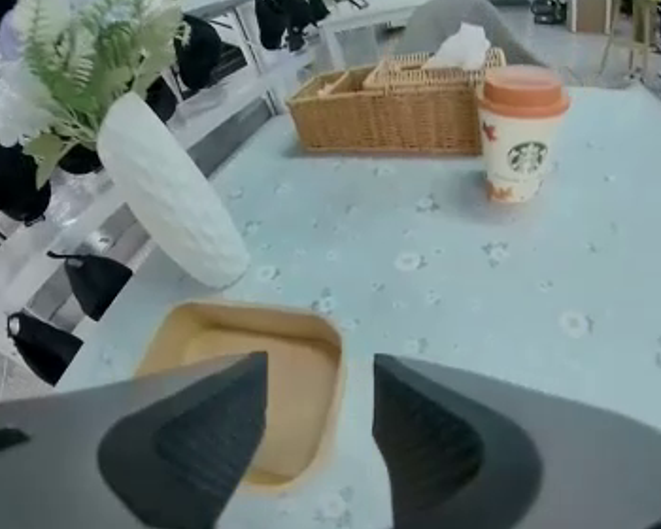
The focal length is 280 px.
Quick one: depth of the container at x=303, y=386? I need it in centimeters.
22 cm.
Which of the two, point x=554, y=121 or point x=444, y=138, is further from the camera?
Point x=444, y=138.
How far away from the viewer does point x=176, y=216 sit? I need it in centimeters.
23 cm.
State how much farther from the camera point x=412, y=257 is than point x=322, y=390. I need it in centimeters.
5 cm.
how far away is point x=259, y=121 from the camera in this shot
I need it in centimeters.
200 cm.
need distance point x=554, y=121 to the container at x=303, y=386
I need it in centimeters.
30 cm.
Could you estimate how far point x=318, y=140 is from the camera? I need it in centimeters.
43 cm.
